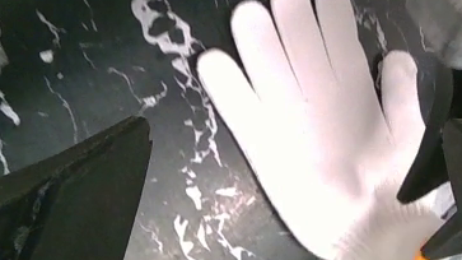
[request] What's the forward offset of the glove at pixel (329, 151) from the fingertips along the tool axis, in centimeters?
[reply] 8.7 cm
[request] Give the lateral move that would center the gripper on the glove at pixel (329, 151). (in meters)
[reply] right 0.020 m
